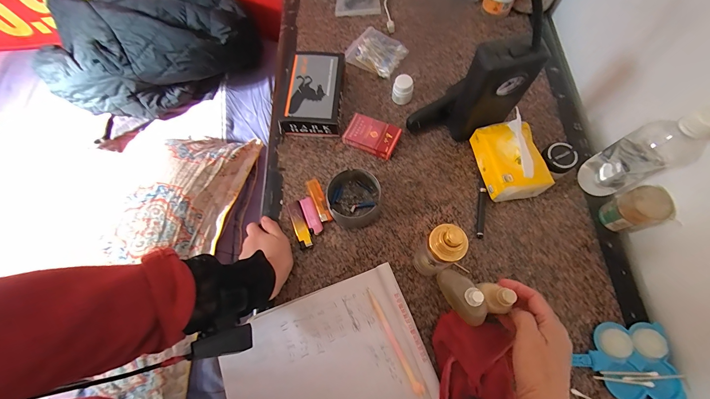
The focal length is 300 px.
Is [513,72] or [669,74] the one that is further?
[669,74]

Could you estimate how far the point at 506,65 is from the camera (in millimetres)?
369

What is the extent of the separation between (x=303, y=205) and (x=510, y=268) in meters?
0.337

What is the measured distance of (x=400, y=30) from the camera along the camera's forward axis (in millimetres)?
629

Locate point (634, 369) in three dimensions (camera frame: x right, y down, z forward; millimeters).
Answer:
(367, 222, 391)

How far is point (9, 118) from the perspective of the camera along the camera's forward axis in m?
1.029

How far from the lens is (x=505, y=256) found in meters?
0.461

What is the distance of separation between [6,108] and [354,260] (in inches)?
55.10

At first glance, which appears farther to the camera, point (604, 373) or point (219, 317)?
point (604, 373)

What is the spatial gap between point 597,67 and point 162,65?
1044mm

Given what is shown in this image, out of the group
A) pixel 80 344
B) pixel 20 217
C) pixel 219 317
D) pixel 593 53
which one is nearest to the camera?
pixel 80 344

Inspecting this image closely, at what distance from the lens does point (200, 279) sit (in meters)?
0.326

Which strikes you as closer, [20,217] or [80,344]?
[80,344]

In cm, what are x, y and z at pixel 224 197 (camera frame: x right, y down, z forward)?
(-34.2, -0.5, 78.3)

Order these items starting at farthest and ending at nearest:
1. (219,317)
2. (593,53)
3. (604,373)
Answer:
(593,53), (604,373), (219,317)

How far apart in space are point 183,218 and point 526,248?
714mm

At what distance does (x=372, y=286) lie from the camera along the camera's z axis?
442mm

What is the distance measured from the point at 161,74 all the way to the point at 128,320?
2.805 ft

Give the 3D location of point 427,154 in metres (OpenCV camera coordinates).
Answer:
(0.128, -0.080, 0.527)

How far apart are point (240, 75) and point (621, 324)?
3.593 feet

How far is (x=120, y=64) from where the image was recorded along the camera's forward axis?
839 millimetres

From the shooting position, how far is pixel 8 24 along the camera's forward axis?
105.4 cm

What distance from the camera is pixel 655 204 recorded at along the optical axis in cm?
40.4
